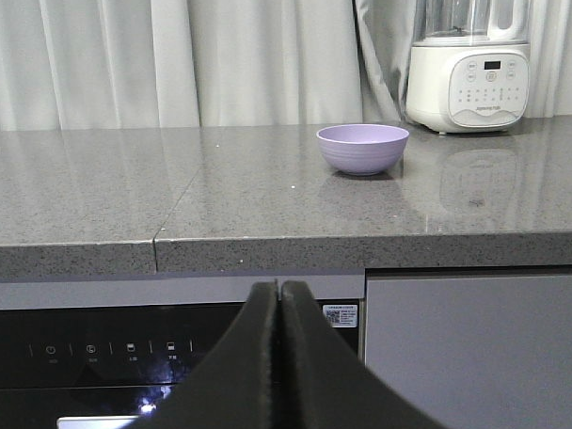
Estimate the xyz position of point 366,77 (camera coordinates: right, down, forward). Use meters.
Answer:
(0.184, -0.314, 1.079)

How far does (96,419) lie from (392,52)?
0.921 m

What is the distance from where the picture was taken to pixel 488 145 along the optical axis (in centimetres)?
84.7

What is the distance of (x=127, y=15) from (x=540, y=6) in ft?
2.887

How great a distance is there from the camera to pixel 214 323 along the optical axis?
55.6 cm

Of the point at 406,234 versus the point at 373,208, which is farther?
the point at 373,208

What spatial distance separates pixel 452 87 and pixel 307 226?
503 mm

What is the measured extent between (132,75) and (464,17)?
2.384ft

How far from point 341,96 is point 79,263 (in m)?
0.746

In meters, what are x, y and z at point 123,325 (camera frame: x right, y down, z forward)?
(-0.189, 0.129, 0.555)

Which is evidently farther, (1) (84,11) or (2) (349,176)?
(1) (84,11)

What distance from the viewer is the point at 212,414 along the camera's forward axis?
65 mm

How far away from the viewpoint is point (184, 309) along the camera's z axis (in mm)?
549

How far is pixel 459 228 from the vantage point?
509 millimetres

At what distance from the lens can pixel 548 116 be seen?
3.553ft

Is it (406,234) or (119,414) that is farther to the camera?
(119,414)

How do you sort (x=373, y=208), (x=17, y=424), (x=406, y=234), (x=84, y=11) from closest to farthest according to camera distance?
(x=406, y=234)
(x=373, y=208)
(x=17, y=424)
(x=84, y=11)

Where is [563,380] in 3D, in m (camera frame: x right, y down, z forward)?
(0.333, 0.200, 0.583)

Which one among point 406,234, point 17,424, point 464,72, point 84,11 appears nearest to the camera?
point 406,234

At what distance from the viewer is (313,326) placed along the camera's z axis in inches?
3.73

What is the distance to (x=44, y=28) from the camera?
102.0 centimetres

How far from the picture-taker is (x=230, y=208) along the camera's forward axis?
1.915 feet

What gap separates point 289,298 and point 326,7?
1.030 meters
